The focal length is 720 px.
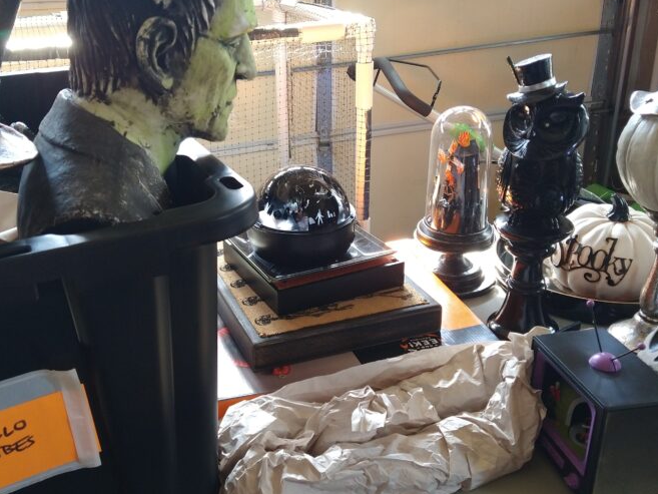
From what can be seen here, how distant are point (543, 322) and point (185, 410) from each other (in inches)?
21.7

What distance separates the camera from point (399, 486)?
65 centimetres

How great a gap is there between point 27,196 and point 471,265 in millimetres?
756

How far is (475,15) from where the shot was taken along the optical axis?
2.52m

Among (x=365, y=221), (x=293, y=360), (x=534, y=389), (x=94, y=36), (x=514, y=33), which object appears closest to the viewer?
(x=94, y=36)

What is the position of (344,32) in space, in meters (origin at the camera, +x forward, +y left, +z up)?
(1.22, -0.02, 0.36)

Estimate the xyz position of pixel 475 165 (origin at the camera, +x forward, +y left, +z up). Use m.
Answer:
(1.16, -0.23, 0.13)

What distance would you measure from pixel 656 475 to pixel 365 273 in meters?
0.40

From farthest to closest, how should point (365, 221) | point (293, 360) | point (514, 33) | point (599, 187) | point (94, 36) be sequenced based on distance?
point (514, 33), point (599, 187), point (365, 221), point (293, 360), point (94, 36)

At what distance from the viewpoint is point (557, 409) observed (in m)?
0.70

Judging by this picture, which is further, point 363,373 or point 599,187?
point 599,187

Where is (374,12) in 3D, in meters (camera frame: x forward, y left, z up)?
(2.35, -0.15, 0.76)

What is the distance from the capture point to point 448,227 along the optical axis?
1131mm

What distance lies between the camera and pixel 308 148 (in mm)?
2385

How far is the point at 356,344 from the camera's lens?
89cm

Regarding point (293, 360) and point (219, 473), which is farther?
point (293, 360)

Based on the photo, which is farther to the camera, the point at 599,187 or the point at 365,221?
the point at 599,187

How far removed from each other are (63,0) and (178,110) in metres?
1.60

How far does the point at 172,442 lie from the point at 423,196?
221 cm

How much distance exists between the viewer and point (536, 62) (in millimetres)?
820

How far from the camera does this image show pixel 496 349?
0.78 meters

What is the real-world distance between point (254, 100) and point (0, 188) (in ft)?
5.27

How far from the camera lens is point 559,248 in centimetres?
103
